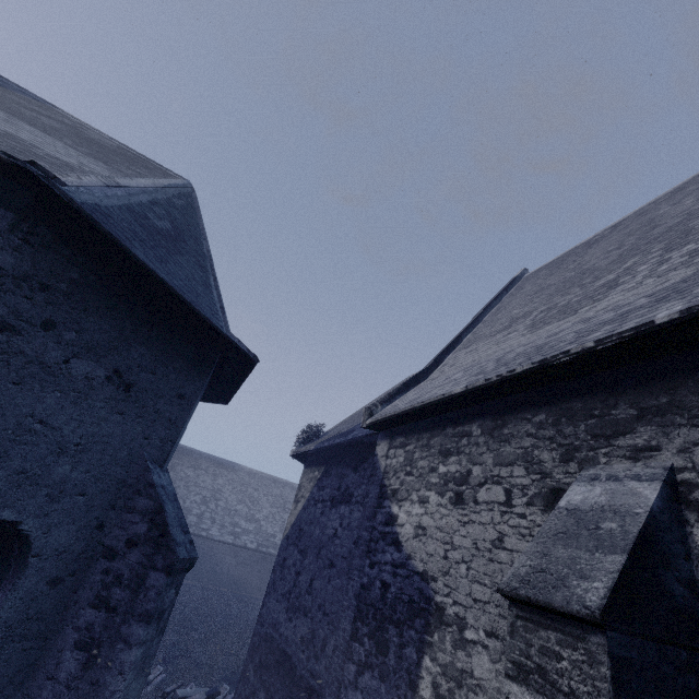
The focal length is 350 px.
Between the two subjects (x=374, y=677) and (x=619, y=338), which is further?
(x=374, y=677)

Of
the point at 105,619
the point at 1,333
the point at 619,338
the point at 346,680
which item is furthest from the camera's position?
the point at 346,680

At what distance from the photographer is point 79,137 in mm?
6949

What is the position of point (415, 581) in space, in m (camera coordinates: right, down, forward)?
(0.86, 3.00, 4.52)

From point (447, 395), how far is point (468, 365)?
5.51 ft

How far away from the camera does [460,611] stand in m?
3.78

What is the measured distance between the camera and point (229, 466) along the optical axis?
34.1m

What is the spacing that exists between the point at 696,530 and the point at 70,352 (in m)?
6.37

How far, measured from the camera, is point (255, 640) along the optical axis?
9.62 metres

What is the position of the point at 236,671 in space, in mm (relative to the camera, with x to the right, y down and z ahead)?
(-3939, 11209, 12180)

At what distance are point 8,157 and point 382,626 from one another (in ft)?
22.6

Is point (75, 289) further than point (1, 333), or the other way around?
point (75, 289)

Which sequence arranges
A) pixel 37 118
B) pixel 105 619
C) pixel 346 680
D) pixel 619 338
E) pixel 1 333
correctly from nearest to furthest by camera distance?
1. pixel 619 338
2. pixel 1 333
3. pixel 105 619
4. pixel 346 680
5. pixel 37 118

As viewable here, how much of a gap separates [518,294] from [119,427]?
30.2 ft

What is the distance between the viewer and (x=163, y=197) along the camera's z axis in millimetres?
7082

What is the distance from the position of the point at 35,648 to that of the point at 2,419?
108 inches

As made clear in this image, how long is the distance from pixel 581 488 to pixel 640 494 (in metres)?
0.47

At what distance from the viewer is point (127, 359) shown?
5.02 metres

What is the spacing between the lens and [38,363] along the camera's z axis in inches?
162

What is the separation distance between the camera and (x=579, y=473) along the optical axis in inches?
130

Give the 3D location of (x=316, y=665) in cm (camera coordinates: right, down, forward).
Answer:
(-65, 617, 682)

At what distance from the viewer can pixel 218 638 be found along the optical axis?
14.5 meters
